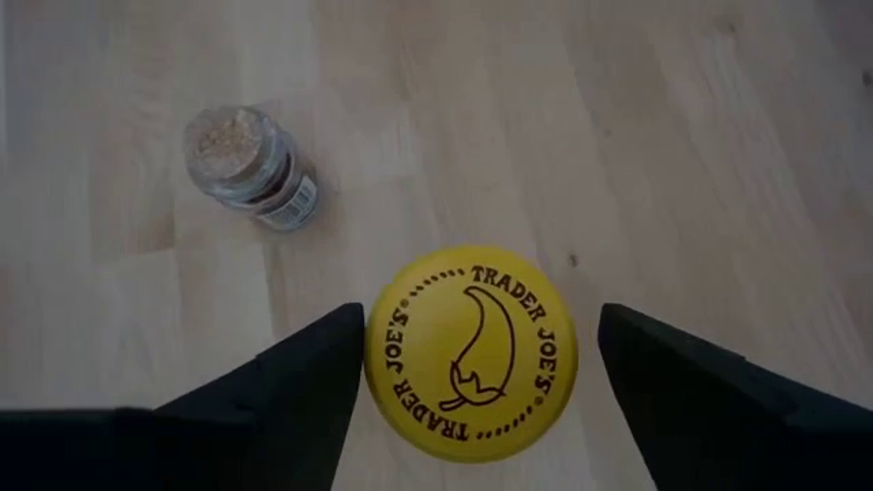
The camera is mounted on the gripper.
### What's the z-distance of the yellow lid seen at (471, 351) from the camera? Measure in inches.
Roughly 3.5 in.

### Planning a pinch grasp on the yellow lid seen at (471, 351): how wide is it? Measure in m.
I'd say 0.043 m.

